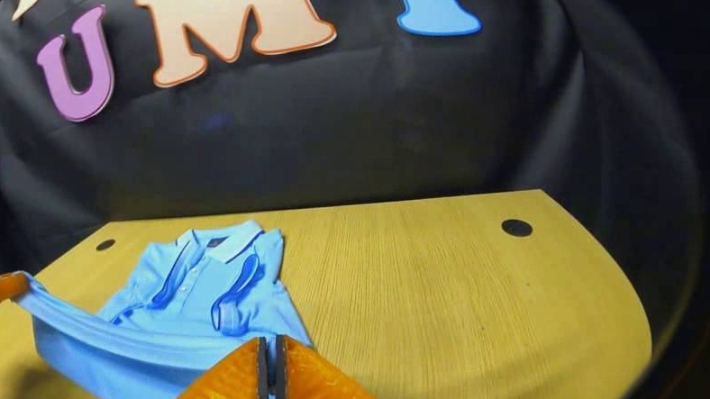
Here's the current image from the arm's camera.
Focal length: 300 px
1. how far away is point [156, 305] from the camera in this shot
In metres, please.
0.296 metres or so.
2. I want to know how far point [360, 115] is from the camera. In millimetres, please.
Roughly 523 millimetres from the viewpoint.
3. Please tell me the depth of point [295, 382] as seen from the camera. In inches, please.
3.5 inches from the camera.
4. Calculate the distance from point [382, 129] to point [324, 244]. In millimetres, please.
Looks like 266 millimetres.
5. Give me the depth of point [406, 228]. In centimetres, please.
48.5 centimetres from the camera.
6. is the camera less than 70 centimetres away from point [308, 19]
yep
